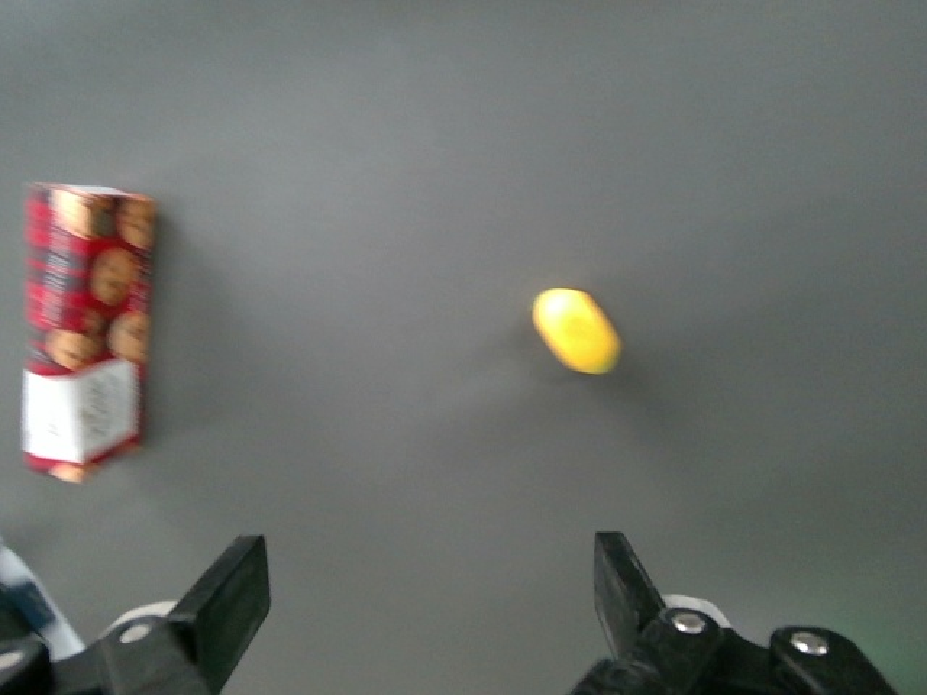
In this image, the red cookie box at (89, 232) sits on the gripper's left.
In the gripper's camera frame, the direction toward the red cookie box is up.
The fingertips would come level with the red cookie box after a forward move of 0.307 m.
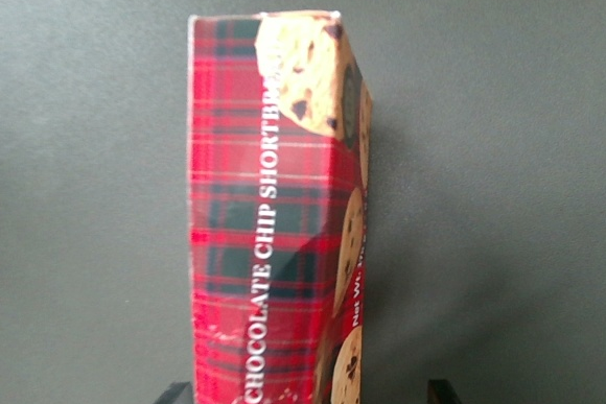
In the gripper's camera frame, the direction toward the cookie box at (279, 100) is up.
